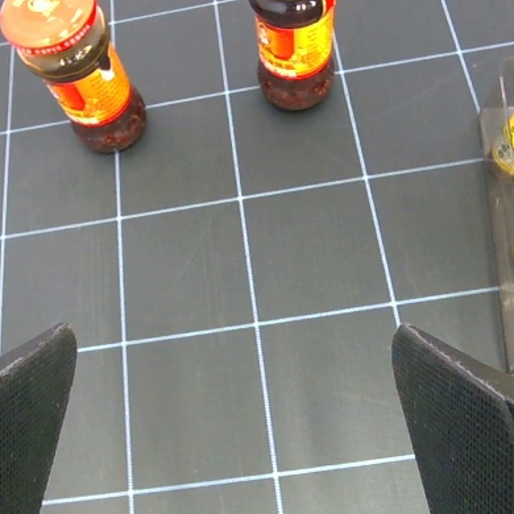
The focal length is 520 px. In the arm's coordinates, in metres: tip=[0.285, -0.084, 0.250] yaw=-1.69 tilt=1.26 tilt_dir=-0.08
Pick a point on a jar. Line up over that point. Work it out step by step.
Jar: pixel (52, 19)
Spot straight below the gripper: (275, 425)
Error right in the image ≈ -0.135 m
Error up in the image ≈ 0.247 m
Image right, in the arm's axes = (cos(yaw), sin(yaw)) = (cos(-1.69), sin(-1.69)) = (-0.119, -0.993)
Image up, in the arm's axes = (-sin(yaw), cos(yaw)) = (0.993, -0.119)
Move = error right × image right + error up × image up = -0.135 × (-0.119, -0.993) + 0.247 × (0.993, -0.119) = (0.261, 0.105) m
New position = tip + move = (0.285, -0.084) + (0.261, 0.105) = (0.546, 0.021) m
Distance to move = √(0.261² + 0.105²) = 0.281 m
Already lined up (within 0.02 m)? 0.281 ≥ 0.02, so no
